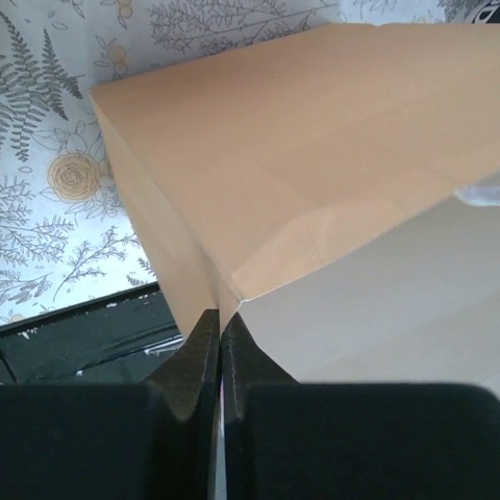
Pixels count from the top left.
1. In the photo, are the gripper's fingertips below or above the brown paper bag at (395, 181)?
below
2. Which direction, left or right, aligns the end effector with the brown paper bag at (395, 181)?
right
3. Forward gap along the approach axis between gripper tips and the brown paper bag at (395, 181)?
3.0 centimetres
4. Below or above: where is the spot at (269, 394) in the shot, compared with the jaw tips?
below
